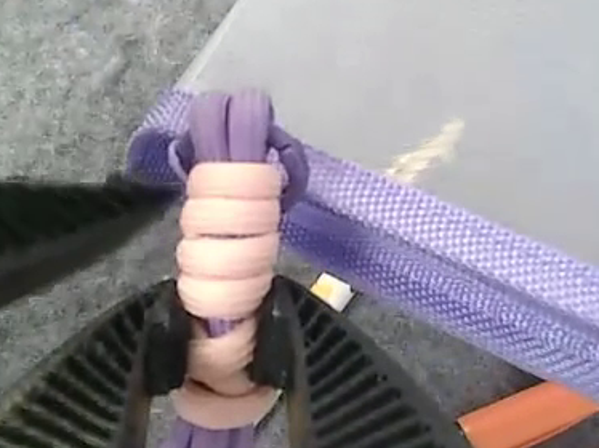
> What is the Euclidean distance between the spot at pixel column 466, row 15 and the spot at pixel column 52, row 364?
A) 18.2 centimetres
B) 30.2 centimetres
A) 18.2 centimetres
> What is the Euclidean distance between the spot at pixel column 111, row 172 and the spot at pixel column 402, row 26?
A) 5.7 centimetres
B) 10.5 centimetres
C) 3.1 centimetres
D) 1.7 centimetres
B) 10.5 centimetres
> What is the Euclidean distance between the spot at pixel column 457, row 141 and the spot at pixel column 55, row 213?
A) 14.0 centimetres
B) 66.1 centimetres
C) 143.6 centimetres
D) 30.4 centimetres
A) 14.0 centimetres
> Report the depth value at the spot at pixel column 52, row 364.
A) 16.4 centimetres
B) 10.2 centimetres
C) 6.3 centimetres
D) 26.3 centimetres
B) 10.2 centimetres
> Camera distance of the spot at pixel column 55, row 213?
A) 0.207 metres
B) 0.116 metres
B) 0.116 metres
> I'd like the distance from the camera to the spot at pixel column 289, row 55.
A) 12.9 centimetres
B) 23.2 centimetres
B) 23.2 centimetres
